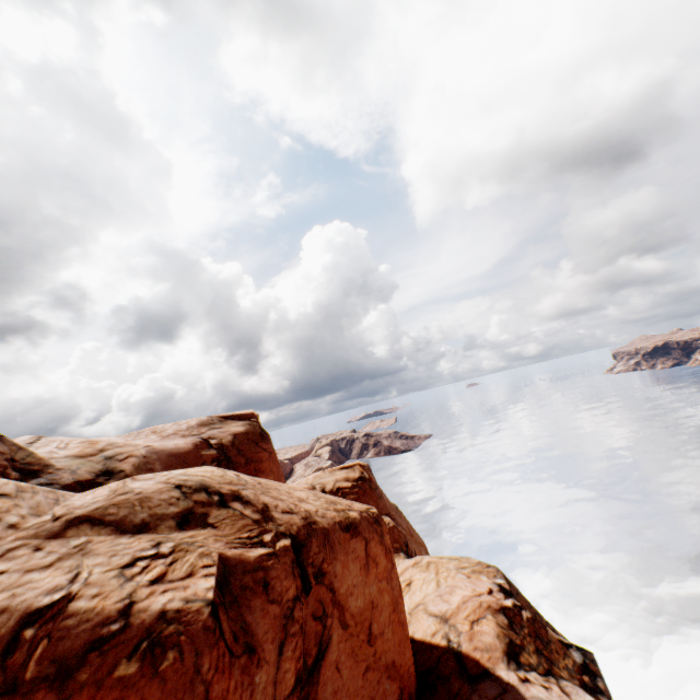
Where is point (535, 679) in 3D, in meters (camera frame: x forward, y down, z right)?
(14.62, 13.78, 7.75)

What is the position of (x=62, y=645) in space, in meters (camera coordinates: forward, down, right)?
(6.57, 5.56, -5.39)

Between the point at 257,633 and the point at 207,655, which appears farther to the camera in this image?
the point at 257,633

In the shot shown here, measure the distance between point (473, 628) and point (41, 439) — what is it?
22374mm

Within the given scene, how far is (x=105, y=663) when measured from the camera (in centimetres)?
650

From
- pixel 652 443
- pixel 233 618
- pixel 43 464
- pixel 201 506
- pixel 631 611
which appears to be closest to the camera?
pixel 233 618

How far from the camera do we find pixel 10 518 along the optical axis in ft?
30.7

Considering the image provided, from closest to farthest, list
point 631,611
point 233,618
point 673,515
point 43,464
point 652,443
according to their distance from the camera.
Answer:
point 233,618
point 43,464
point 631,611
point 673,515
point 652,443

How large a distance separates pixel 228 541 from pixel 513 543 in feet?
180

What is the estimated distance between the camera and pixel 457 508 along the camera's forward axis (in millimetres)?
69500

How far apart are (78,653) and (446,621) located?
668 inches

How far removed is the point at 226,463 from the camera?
18891 millimetres

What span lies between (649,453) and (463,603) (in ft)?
254

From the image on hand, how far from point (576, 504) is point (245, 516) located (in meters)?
65.3

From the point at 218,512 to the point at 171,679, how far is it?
5335 mm

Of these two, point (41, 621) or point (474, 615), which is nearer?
point (41, 621)

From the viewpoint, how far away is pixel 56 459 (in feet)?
45.4

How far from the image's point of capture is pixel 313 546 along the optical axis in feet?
42.2

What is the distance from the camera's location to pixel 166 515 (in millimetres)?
10805

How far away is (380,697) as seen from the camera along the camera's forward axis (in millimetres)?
12688

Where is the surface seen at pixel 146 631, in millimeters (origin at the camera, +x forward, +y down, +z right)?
(7094, 5708, -4134)

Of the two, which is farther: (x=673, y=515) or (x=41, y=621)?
(x=673, y=515)

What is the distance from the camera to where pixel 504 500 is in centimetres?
6744
